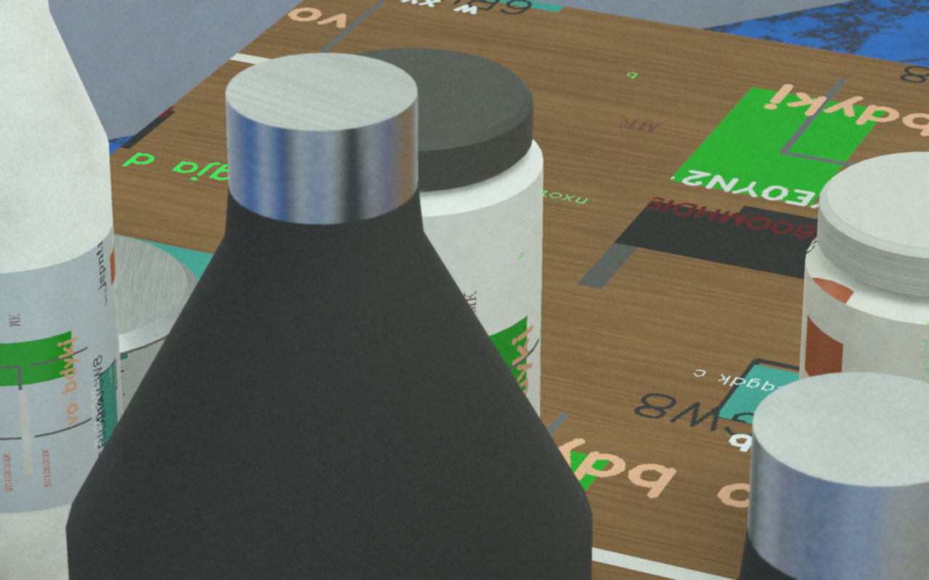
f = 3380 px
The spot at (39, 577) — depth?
About 37.5 inches.
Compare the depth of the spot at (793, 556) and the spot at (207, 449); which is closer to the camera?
The spot at (793, 556).
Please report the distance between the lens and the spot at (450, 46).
About 52.5 inches.
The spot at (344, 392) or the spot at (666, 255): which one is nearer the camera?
The spot at (344, 392).
